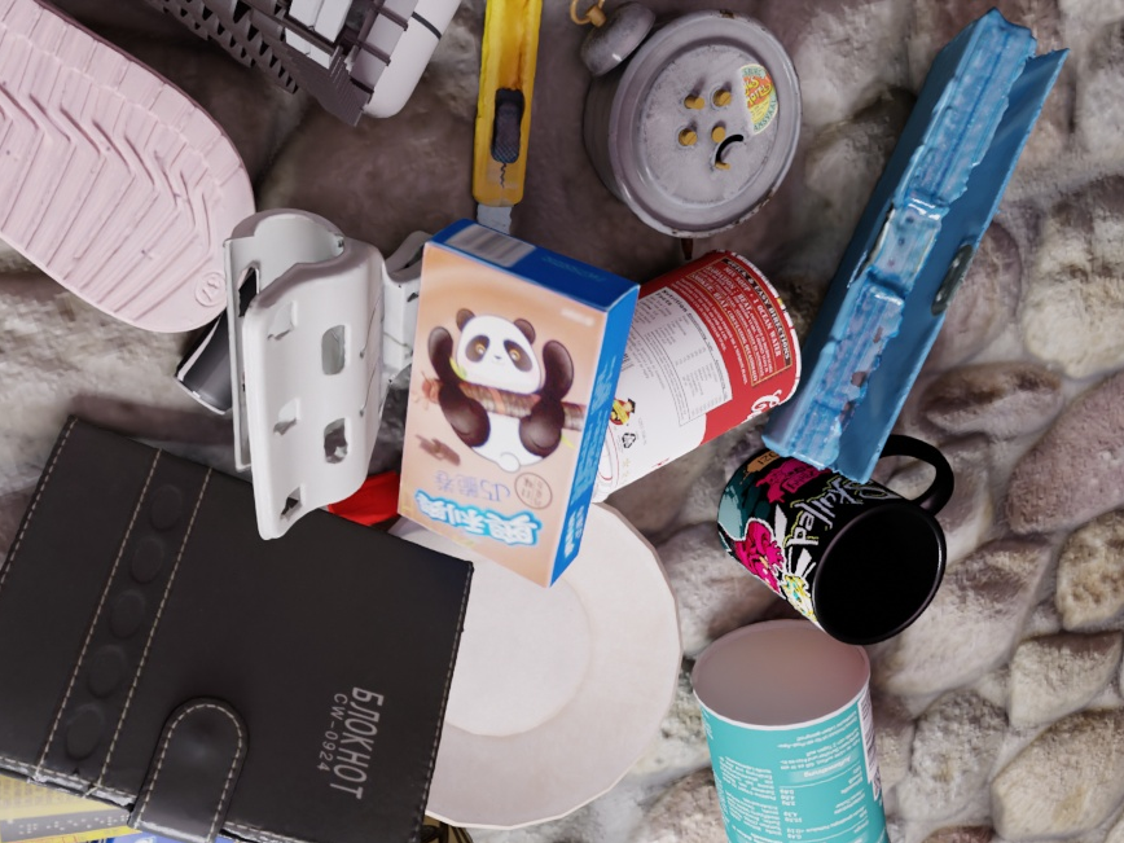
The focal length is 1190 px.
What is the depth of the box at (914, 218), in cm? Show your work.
Endpoints: (1016, 23), (812, 464)
Actual size ≈ 24.8 cm
Size in pixels = sqrt((1016 - 812)^2 + (464 - 23)^2) = 486 px
Depth = focal length * actual size / size in pixels = 1190 * 24.8 / 486 = 60.7 cm
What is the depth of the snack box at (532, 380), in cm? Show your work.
Endpoints: (539, 247), (469, 550)
Actual size ≈ 13.9 cm
Size in pixels = sqrt((539 - 469)^2 + (550 - 247)^2) = 311 px
Depth = focal length * actual size / size in pixels = 1190 * 13.9 / 311 = 53.2 cm
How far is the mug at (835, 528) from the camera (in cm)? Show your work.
Endpoints: (720, 539), (946, 541)
Actual size ≈ 12.6 cm
Size in pixels = sqrt((946 - 720)^2 + (541 - 539)^2) = 226 px
Depth = focal length * actual size / size in pixels = 1190 * 12.6 / 226 = 66.3 cm
